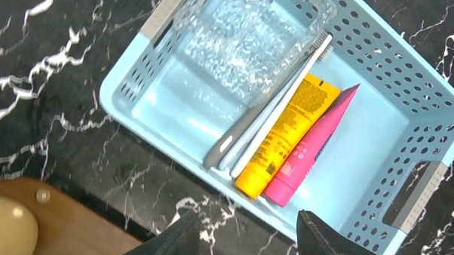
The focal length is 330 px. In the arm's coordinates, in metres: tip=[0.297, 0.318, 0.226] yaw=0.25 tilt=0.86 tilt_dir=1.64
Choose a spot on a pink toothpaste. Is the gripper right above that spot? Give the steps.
Pink toothpaste: at (282, 186)
Spot straight below the gripper: (203, 186)
Offset right in the image ≈ 0.078 m
Offset up in the image ≈ 0.000 m
Image right, in the arm's axes = (cos(yaw), sin(yaw)) = (cos(0.25), sin(0.25)) = (0.969, 0.247)
Image up, in the arm's axes = (-sin(yaw), cos(yaw)) = (-0.247, 0.969)
Move = offset right × image right + offset up × image up = 0.078 × (0.969, 0.247) + 0.000 × (-0.247, 0.969) = (0.076, 0.019) m
New position = tip + move = (0.297, 0.318) + (0.076, 0.019) = (0.373, 0.337) m
Length of the move = √(0.076² + 0.019²) = 0.078 m
Lined up (within 0.02 m)? 0.078 ≥ 0.02, so no
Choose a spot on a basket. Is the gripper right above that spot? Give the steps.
Basket: at (404, 127)
Spot straight below the gripper: (203, 186)
Offset right in the image ≈ 0.245 m
Offset up in the image ≈ 0.066 m
Image right, in the arm's axes = (cos(yaw), sin(yaw)) = (cos(0.25), sin(0.25)) = (0.969, 0.247)
Image up, in the arm's axes = (-sin(yaw), cos(yaw)) = (-0.247, 0.969)
Move = offset right × image right + offset up × image up = 0.245 × (0.969, 0.247) + 0.066 × (-0.247, 0.969) = (0.221, 0.124) m
New position = tip + move = (0.297, 0.318) + (0.221, 0.124) = (0.518, 0.442) m
Length of the move = √(0.221² + 0.124²) = 0.253 m
Lined up (within 0.02 m)? 0.253 ≥ 0.02, so no
